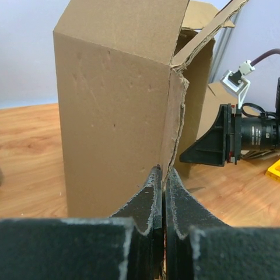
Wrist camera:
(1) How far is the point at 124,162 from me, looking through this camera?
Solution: 214 mm.
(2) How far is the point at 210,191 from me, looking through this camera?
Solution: 507 mm.
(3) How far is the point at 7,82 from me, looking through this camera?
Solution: 594 mm.
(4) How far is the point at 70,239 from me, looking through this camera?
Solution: 33 mm.
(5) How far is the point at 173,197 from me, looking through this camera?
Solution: 95 mm.
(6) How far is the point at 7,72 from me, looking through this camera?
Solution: 584 mm.
